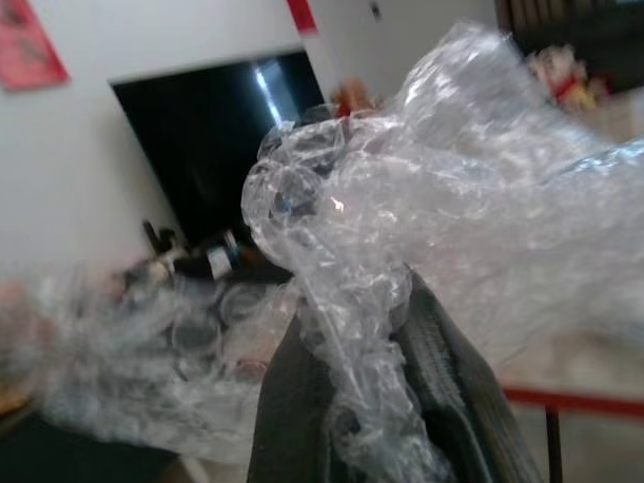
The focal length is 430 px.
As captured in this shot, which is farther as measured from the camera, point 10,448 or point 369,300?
point 10,448

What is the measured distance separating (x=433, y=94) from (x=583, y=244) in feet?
0.18

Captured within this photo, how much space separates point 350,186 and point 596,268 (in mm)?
70

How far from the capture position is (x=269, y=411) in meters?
0.06

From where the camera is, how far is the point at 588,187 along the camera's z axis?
109 mm

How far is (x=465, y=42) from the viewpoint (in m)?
0.12

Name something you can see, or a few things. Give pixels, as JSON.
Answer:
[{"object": "crumpled clear plastic bag", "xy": [429, 199]}]

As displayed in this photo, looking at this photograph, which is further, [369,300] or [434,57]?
[434,57]

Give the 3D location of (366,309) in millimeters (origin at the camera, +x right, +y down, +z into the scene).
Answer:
(7, 11, 70)

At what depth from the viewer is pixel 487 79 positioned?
4.63 inches

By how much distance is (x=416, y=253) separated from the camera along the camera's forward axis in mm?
98

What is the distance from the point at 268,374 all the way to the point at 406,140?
6.8 centimetres

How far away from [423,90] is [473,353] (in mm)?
75

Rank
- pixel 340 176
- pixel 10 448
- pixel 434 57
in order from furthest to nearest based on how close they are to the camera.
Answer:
pixel 10 448
pixel 434 57
pixel 340 176

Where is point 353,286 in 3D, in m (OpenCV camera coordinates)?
(0.005, 0.008, 0.072)

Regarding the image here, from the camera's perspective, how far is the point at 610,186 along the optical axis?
0.359 ft

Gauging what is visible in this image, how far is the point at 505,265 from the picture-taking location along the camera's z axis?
0.360 feet

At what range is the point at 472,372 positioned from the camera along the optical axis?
0.07m
